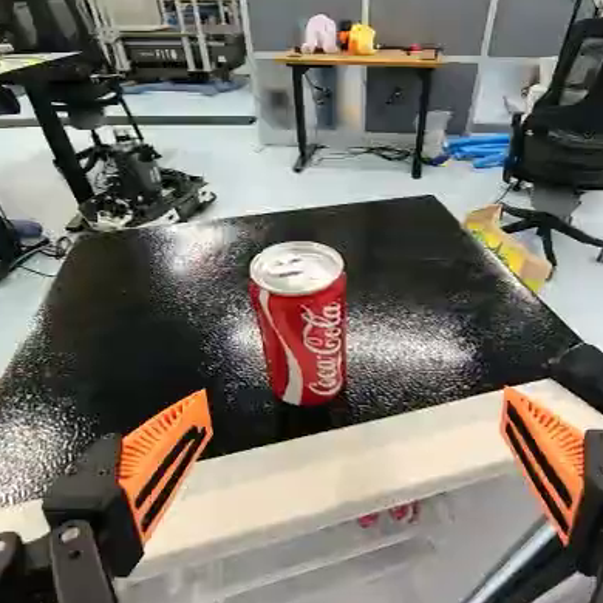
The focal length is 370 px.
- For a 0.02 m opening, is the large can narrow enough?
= No
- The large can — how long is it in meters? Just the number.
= 0.110
